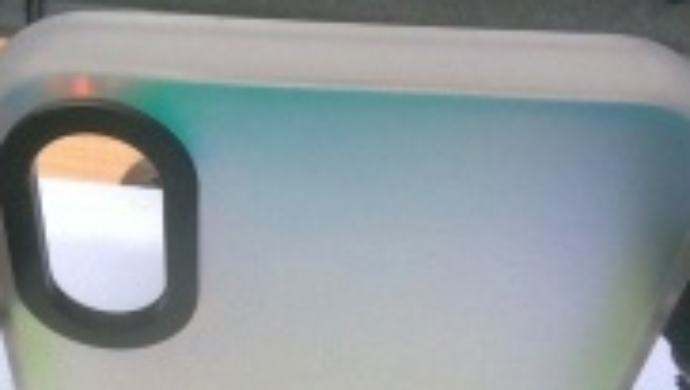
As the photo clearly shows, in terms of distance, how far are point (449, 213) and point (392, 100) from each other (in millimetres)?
13

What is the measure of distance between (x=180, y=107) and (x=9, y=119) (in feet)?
0.05

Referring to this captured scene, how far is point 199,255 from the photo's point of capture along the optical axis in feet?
0.25

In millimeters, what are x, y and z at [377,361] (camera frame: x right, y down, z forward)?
(3, 17, 87)

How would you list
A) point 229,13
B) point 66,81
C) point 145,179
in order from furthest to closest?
point 229,13
point 145,179
point 66,81

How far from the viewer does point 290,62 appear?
6.8 centimetres

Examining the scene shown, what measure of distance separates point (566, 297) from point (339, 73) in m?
0.03

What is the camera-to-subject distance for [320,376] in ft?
0.29

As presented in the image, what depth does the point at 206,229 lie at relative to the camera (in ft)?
0.25

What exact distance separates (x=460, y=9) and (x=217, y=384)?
1318 millimetres

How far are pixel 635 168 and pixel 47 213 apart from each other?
27.7 centimetres

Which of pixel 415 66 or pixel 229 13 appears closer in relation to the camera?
pixel 415 66

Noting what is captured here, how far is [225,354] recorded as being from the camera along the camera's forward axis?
0.09 meters

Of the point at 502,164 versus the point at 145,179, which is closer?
the point at 502,164

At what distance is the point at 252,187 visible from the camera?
73 millimetres

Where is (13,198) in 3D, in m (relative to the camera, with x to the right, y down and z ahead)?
(-0.030, 0.000, 0.072)

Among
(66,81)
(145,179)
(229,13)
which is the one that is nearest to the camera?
(66,81)

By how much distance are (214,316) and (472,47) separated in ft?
0.12

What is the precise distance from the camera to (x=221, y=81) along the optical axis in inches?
2.63

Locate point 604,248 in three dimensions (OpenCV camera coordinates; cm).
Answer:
(2.3, 0.5, 8.0)

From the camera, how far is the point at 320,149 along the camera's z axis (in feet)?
0.23

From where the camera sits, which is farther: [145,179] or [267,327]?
[145,179]

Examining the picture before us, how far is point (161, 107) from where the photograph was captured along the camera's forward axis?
0.07 m
